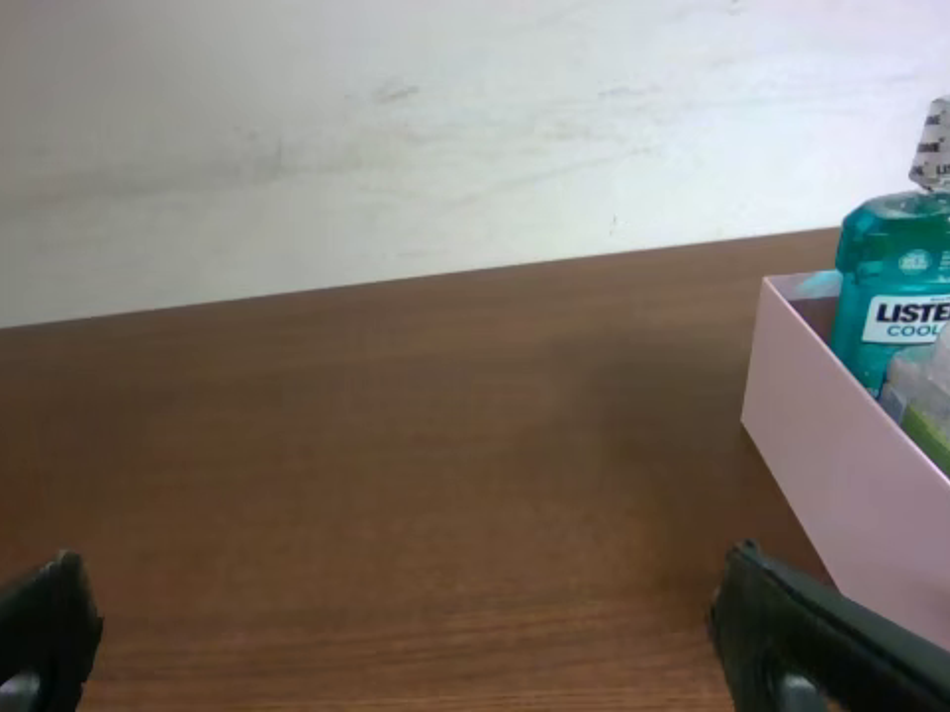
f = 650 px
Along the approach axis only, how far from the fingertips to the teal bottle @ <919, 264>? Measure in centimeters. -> 19.7 cm
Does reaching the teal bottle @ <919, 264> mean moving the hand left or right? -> Right
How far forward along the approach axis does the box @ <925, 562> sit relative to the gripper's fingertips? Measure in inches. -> 3.7 in
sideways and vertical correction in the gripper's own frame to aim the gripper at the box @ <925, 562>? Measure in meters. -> 0.176 m right, then 0.086 m down
